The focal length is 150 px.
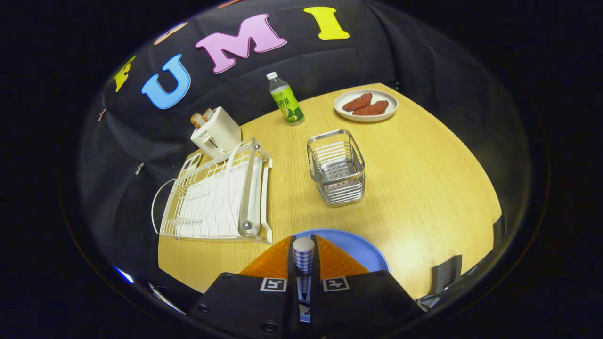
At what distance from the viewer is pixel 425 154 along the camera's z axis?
0.808 feet

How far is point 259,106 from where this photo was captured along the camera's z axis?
0.641m

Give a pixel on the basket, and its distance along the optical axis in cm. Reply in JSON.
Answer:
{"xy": [336, 167], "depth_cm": 29.6}

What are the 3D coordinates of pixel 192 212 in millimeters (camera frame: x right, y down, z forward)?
(-376, 140, 396)

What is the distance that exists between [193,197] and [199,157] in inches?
10.66

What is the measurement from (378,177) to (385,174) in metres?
0.014

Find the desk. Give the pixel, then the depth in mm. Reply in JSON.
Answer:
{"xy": [423, 188], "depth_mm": 213}

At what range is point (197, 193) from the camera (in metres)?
0.445

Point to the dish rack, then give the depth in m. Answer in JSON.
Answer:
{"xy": [216, 197], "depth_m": 0.390}

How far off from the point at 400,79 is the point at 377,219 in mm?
918

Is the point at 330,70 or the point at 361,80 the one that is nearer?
the point at 330,70

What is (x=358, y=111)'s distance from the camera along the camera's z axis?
37.8 cm

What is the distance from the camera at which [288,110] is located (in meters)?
0.414

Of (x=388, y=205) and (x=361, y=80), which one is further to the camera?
(x=361, y=80)

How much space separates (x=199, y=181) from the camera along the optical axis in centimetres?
48.1

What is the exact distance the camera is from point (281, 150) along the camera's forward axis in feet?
1.358

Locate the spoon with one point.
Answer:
[303, 256]

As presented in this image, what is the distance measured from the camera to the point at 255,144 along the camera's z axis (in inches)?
13.28

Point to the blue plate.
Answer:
(357,249)

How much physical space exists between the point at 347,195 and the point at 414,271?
0.610ft

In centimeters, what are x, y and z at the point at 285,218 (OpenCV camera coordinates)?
(-3.9, 9.4, 28.1)

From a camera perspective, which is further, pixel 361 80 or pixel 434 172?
pixel 361 80
